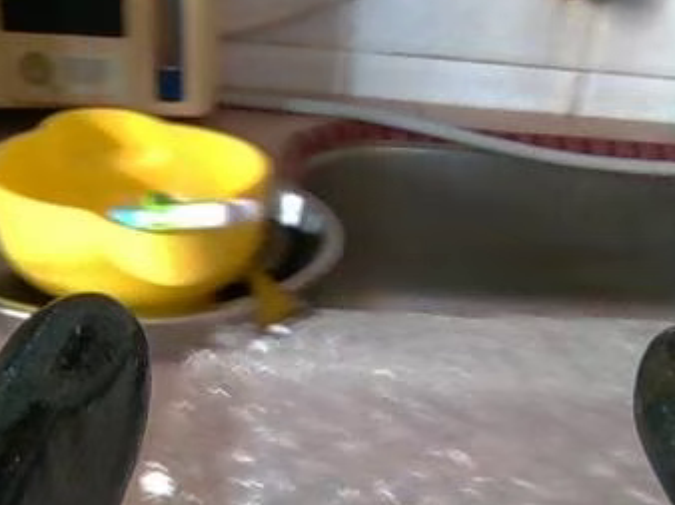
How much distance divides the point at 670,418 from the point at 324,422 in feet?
0.471

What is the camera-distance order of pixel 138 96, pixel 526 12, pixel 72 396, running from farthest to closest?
1. pixel 526 12
2. pixel 138 96
3. pixel 72 396

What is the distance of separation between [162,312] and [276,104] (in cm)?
35.4

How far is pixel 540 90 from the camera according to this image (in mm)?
684

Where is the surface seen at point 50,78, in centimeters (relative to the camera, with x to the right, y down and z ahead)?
(-17.2, -10.4, 49.5)

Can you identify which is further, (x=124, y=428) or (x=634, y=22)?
(x=634, y=22)

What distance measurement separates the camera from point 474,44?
66.7 centimetres

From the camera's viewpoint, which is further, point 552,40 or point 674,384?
point 552,40

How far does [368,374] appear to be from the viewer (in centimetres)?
25.4

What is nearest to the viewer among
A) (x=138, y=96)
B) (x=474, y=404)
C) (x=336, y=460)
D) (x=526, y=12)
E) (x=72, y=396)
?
(x=72, y=396)

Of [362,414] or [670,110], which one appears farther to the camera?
[670,110]

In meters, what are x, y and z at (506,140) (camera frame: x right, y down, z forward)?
(0.128, -0.084, 0.613)

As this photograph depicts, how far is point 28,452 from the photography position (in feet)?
0.218

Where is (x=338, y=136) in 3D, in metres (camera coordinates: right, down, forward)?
(0.001, -0.084, 0.596)

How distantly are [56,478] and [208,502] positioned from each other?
0.440 feet

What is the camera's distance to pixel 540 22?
660mm

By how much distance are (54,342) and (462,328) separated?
0.696 ft

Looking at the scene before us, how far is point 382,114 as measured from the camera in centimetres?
60.6

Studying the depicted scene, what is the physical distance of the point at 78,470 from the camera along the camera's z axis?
0.075 meters

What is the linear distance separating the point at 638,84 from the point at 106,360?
67.7 centimetres

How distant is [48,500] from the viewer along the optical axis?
69 millimetres

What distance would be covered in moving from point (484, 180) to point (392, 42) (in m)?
0.142

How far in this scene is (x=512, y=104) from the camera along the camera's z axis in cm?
68.9
